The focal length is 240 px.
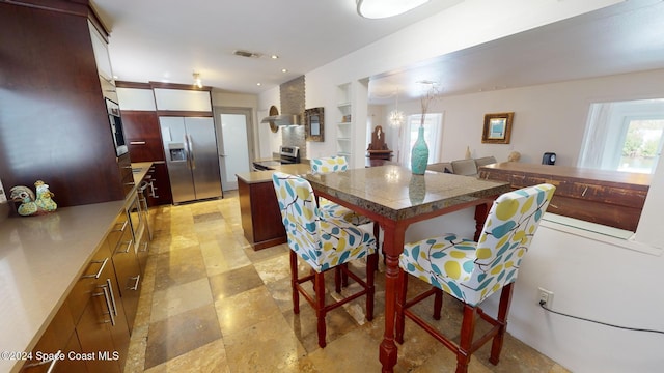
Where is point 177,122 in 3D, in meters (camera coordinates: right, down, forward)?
(-2.94, -1.22, 4.55)

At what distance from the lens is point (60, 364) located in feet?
2.51

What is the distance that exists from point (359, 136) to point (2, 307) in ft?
9.59

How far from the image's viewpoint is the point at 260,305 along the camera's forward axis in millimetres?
1964

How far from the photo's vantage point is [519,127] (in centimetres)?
511

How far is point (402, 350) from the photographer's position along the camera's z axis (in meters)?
1.55

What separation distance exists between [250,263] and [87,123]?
5.89 feet

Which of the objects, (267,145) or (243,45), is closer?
(243,45)

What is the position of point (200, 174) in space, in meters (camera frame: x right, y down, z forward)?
(-2.71, -0.25, 4.92)

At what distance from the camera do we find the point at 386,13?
1.45 meters

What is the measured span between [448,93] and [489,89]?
857 mm

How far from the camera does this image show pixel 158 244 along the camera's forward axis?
309cm

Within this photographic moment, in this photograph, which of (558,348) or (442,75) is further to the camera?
(442,75)

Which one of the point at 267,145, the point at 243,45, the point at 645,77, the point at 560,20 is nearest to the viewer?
the point at 560,20

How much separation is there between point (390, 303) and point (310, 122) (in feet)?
10.5

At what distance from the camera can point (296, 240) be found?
1.57 m

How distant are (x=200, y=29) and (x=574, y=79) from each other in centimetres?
589

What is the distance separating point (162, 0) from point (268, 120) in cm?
280

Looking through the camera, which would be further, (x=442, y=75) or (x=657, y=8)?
(x=442, y=75)

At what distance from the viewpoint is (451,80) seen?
4.25 m

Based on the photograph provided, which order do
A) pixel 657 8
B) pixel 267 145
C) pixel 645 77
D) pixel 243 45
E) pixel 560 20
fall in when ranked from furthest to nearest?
pixel 267 145 → pixel 645 77 → pixel 243 45 → pixel 657 8 → pixel 560 20

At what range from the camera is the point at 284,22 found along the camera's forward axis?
6.94 ft

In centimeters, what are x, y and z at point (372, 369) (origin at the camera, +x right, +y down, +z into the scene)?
(25, 110, 143)
